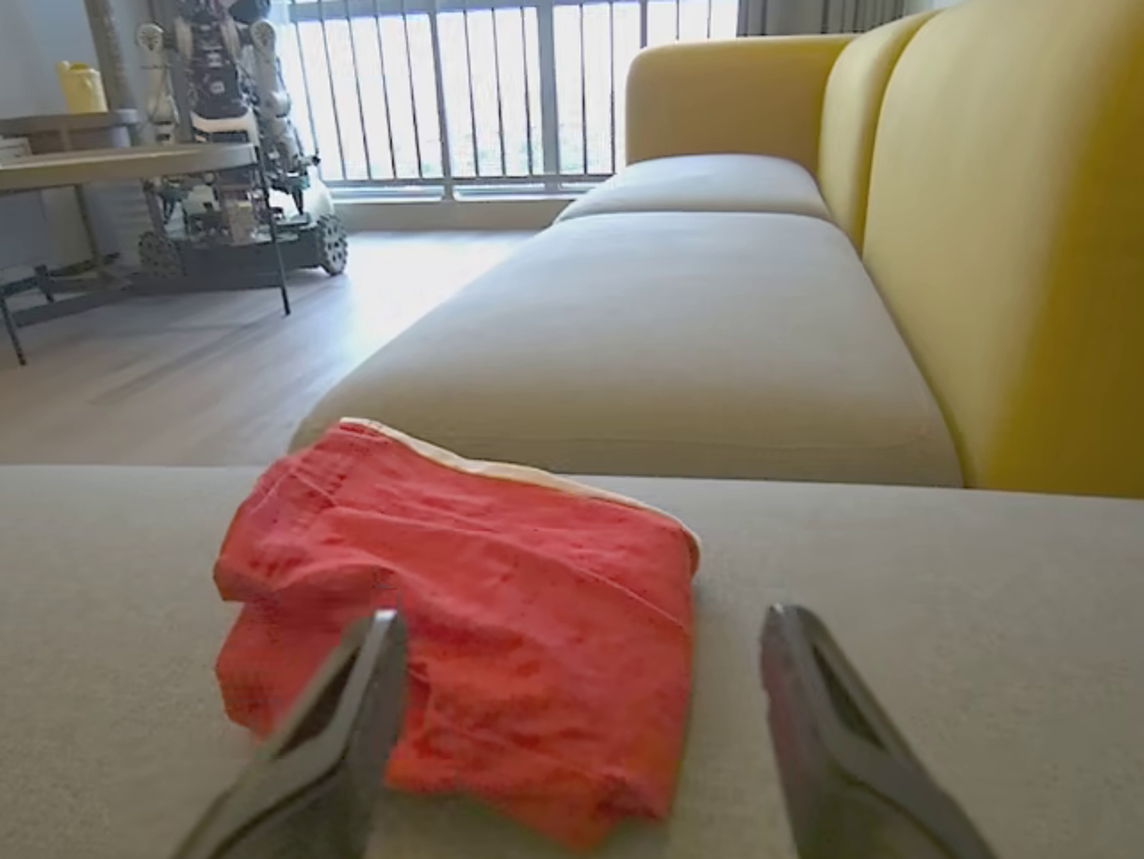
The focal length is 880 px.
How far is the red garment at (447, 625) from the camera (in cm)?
28.0
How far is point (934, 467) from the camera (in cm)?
68.9
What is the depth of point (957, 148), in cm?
86.2
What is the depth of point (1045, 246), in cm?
59.9
